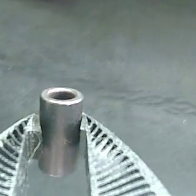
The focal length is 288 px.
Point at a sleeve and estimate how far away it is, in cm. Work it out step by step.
Location: (61, 136)
Edge pixels: (56, 177), (62, 88)
Span in pixels = sqrt((62 - 56)^2 + (177 - 88)^2) = 89 px
True span ≈ 4.0 cm
Distance from the camera = focal length * true span / span in pixels = 288 * 4.0 / 89 = 12.9 cm
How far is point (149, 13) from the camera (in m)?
0.338
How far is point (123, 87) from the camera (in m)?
0.283
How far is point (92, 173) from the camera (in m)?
0.094
